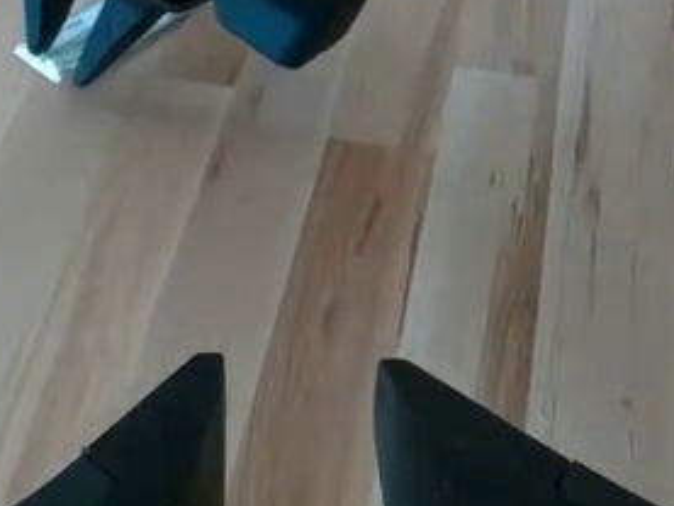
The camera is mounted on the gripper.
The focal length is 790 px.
Measured from the camera, the spot at pixel (40,351) is 27.3 centimeters away.
In the depth comparison of the spot at pixel (390,353) and the spot at pixel (444,15), the closer one is the spot at pixel (390,353).
The spot at pixel (366,193) appears at a camera distance of 31.1 centimeters.
Along the camera's viewing axis, the spot at pixel (273,327) is 28.0 centimeters out.
Along the camera's viewing axis, the spot at pixel (502,246) is 29.9 centimeters out.
The camera is separated from the spot at pixel (118,156) by 31.9 centimeters.
